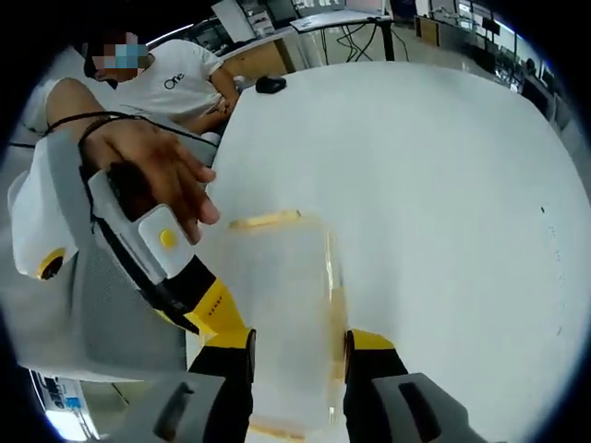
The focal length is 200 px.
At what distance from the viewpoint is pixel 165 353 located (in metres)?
0.194

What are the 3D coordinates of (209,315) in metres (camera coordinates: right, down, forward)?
(-0.046, 0.042, 0.090)

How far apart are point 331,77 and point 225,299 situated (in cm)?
48.8

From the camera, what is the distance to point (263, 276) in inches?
8.48

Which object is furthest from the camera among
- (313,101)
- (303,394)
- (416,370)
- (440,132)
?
(313,101)

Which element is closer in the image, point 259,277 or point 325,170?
point 259,277

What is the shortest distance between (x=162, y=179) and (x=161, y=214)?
0.028m

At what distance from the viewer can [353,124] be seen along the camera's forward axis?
26.1 cm

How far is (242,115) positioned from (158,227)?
40.6 cm

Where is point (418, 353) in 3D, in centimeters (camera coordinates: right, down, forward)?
(12.0, 11.6, 13.7)

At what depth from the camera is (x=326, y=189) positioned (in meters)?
0.231

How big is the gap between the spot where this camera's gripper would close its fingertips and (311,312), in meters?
0.062

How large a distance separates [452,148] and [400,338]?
0.268m

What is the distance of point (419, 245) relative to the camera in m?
0.175

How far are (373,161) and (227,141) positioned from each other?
0.279m

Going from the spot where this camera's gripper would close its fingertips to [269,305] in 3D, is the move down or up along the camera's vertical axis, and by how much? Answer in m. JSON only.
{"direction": "down", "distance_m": 0.020}

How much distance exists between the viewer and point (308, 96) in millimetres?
326

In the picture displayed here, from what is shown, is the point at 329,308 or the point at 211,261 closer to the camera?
the point at 329,308

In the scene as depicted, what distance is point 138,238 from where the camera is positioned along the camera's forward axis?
0.207 feet

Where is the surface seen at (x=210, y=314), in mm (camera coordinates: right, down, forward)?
(-46, 41, 90)

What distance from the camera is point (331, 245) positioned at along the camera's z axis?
0.674ft

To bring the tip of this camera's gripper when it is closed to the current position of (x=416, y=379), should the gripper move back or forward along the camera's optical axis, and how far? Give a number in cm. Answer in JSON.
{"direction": "back", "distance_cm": 8.1}

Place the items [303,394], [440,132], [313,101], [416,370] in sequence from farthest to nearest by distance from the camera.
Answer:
[313,101], [440,132], [303,394], [416,370]

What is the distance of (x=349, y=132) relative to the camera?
0.842 feet

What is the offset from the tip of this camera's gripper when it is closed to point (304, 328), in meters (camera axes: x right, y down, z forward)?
(-0.003, 0.038, 0.054)

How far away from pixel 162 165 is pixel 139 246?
4.9cm

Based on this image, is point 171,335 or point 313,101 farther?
point 313,101
